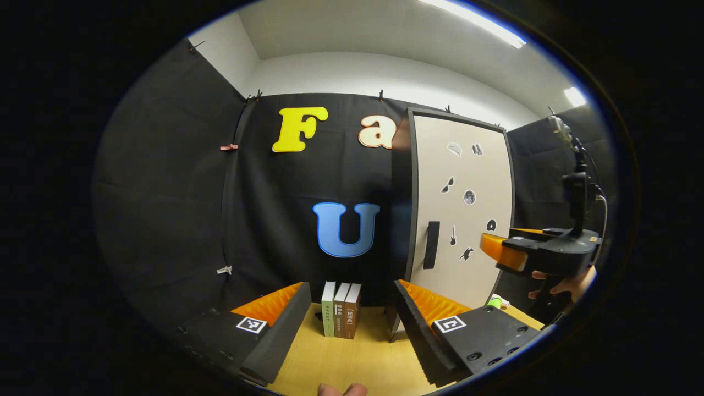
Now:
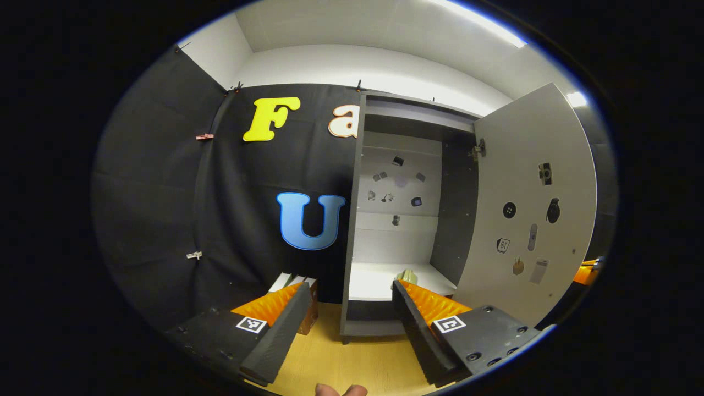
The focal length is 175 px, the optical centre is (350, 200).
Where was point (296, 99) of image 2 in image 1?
[323, 109]
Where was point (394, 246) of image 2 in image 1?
hidden
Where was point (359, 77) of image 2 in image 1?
[380, 87]
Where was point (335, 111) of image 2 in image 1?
[363, 121]
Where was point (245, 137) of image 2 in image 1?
[274, 148]
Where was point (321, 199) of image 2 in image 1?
[357, 208]
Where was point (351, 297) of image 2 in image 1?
hidden
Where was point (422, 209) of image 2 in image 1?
hidden
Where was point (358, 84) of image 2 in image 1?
[380, 94]
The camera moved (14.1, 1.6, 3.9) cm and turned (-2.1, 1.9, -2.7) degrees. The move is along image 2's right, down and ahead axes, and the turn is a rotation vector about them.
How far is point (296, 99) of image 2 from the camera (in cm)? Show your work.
In image 1: (323, 109)
Lens distortion: too large to triangulate
Depth by eye ≈ 78.9 cm
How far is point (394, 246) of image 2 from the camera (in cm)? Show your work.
In image 1: hidden, so can't triangulate
Depth by eye ≈ 69.9 cm
